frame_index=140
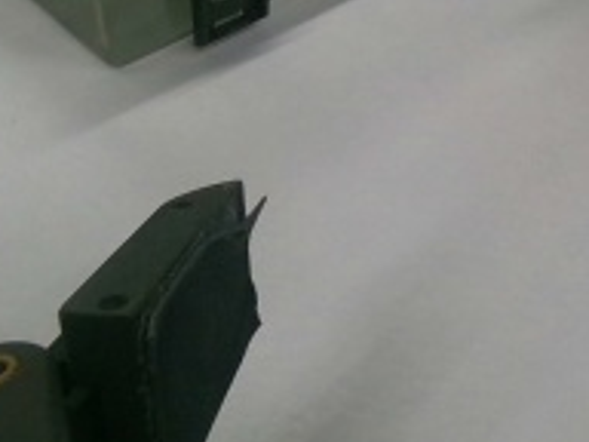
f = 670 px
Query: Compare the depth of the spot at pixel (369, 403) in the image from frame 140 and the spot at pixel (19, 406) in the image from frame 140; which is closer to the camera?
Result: spot at pixel (19, 406) in the image from frame 140
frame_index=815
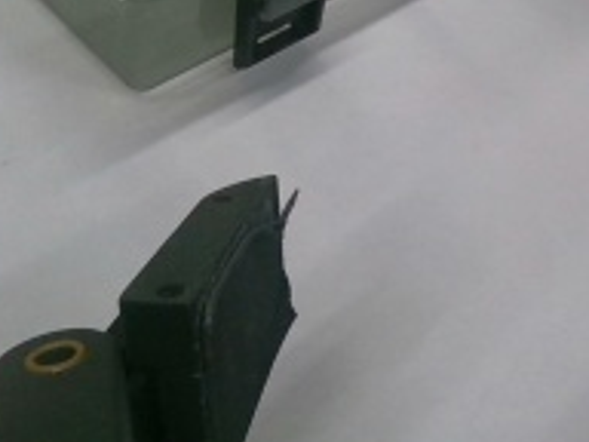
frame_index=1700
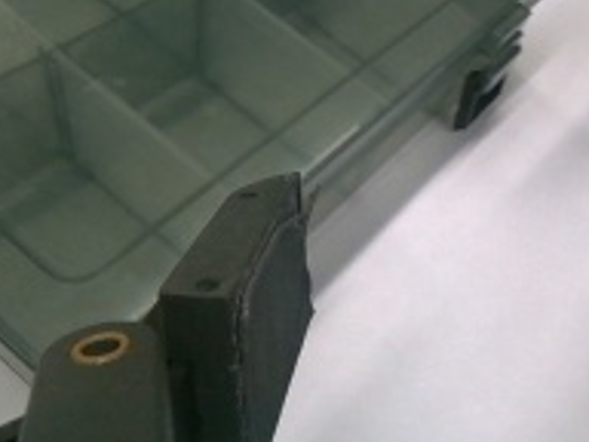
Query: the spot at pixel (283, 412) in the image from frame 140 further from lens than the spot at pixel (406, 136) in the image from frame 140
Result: Nope.
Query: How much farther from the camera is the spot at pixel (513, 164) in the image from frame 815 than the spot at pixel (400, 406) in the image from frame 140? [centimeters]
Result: 2.8
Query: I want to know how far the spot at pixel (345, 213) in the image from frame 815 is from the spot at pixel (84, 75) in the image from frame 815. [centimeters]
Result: 7.1
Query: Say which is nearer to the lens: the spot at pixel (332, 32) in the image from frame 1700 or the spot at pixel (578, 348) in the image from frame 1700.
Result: spot at pixel (578, 348) in the image from frame 1700
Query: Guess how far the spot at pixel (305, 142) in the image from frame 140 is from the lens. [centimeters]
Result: 19.6
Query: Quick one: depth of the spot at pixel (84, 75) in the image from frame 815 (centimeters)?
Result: 17.0
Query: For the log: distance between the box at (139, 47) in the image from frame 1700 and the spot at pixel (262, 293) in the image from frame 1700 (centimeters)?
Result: 12.3
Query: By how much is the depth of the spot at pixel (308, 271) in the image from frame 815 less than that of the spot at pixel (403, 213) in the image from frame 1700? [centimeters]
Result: 5.0
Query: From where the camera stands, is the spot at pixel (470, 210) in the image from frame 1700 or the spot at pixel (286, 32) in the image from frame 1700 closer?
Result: spot at pixel (286, 32) in the image from frame 1700
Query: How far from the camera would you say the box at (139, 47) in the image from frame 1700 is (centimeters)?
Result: 18.6
